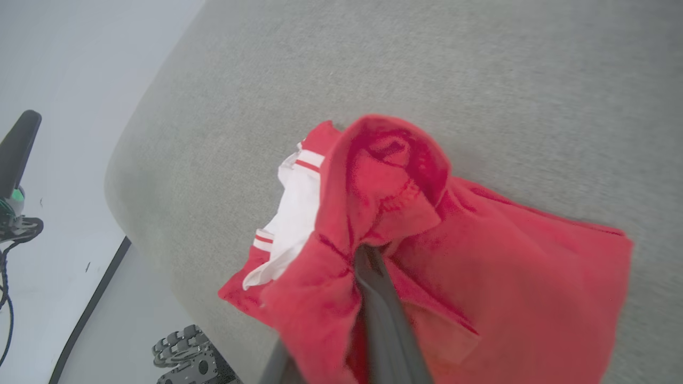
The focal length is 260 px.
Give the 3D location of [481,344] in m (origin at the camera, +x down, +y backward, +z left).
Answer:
(0.076, -0.129, -0.069)

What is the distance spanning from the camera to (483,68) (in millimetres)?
200

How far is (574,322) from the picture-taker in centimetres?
12.2

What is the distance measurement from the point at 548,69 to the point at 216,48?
1.357 ft

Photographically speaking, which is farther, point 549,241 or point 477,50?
point 477,50

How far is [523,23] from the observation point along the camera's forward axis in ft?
0.663

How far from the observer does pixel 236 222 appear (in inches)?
10.47

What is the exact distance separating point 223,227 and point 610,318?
0.976ft

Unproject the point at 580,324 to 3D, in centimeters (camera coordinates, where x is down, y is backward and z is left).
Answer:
(6.4, -12.1, -11.4)

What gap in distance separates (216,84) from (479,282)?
14.94 inches

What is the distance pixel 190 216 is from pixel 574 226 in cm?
34.5

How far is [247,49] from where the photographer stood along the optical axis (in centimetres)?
34.7

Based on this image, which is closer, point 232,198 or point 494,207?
point 494,207

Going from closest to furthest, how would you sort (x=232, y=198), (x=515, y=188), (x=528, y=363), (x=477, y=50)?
(x=528, y=363), (x=515, y=188), (x=477, y=50), (x=232, y=198)

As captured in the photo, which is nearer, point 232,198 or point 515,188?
point 515,188

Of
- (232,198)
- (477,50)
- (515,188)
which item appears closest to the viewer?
(515,188)

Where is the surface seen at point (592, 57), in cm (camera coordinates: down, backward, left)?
(-9.3, -17.4, -17.3)

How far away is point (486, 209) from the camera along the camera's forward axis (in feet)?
0.474

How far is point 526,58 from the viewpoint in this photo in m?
0.190

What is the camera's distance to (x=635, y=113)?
153mm

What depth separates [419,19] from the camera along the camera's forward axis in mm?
241

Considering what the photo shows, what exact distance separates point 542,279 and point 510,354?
0.040m

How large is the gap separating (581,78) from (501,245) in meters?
0.137
